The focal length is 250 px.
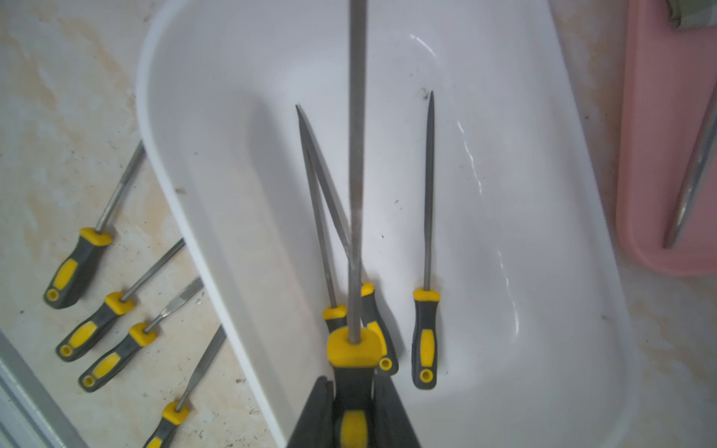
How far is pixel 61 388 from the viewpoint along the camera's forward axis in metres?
0.21

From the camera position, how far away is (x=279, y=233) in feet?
0.52

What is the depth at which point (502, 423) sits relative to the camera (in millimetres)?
145

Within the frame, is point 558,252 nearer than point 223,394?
Yes

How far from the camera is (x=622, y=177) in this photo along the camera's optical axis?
152 mm

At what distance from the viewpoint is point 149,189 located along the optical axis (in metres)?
0.18

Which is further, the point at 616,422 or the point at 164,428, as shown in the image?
the point at 164,428

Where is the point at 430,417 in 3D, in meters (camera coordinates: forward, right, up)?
(0.167, 0.051, -0.114)

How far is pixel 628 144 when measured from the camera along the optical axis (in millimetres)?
150

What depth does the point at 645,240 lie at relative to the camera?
0.494ft

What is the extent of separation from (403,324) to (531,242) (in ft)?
0.30

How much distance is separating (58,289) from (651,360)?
0.41m

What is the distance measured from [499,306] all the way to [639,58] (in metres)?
0.16

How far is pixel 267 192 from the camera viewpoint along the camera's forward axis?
6.18 inches

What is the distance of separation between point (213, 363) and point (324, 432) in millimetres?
172

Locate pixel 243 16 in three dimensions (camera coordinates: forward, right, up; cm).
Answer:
(10.7, -4.7, 8.6)

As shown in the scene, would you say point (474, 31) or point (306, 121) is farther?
point (306, 121)
